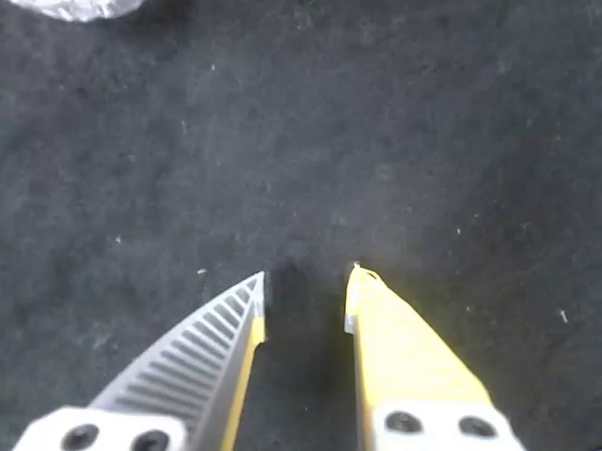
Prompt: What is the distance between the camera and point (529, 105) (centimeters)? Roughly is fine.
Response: 12 cm

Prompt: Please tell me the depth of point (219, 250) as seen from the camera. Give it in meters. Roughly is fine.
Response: 0.12 m

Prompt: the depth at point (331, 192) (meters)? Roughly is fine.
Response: 0.12 m

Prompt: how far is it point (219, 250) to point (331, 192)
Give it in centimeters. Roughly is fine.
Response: 4 cm

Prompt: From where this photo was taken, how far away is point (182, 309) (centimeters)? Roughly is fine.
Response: 13 cm

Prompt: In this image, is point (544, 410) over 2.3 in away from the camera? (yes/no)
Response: yes

